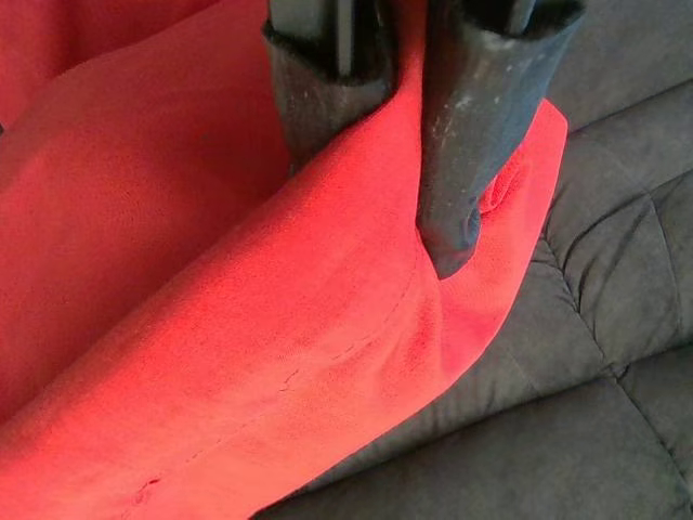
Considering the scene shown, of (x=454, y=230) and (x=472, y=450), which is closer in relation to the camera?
(x=454, y=230)

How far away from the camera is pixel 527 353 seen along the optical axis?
0.565m

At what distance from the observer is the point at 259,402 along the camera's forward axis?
70mm

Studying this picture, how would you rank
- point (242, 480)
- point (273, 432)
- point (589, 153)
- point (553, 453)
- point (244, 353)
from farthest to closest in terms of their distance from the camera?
point (589, 153) → point (553, 453) → point (242, 480) → point (273, 432) → point (244, 353)

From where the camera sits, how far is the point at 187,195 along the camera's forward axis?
0.090m

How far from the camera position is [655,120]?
1.927 ft

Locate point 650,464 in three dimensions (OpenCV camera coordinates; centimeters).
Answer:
(34.6, 22.7, 48.8)

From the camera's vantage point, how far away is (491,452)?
52.0cm

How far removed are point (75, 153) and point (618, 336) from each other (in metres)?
0.636

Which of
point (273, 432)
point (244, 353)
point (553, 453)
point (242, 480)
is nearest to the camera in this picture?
point (244, 353)

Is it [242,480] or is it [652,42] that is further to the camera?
[652,42]

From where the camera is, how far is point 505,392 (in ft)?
1.830

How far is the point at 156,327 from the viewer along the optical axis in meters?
0.063

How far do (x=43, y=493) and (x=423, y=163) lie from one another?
87 millimetres

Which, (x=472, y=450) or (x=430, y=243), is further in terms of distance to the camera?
(x=472, y=450)

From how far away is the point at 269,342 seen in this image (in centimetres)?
6.2

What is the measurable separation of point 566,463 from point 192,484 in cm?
50.7

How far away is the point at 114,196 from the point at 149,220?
13 mm

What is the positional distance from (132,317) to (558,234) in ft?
2.091

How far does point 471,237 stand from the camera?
8.4cm

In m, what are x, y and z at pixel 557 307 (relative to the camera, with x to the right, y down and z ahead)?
(0.284, 0.055, 0.581)

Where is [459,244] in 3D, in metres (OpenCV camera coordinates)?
(0.021, -0.004, 0.083)
